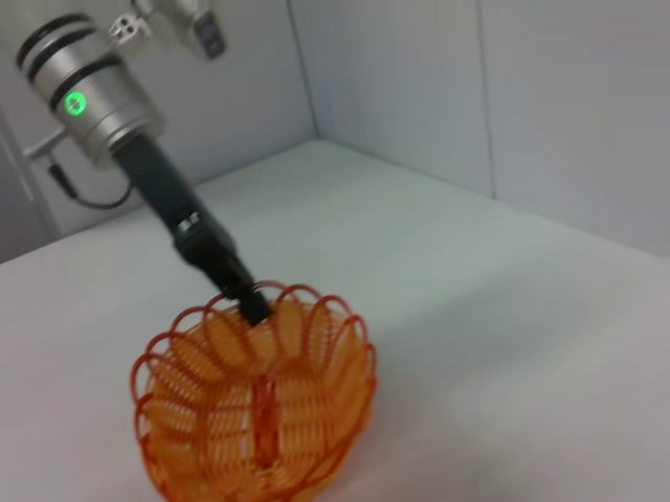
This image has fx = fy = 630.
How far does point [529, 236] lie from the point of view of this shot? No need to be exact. 57 centimeters
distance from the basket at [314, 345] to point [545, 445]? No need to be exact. 16 centimeters
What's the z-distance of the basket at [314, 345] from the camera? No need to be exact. 44 centimeters
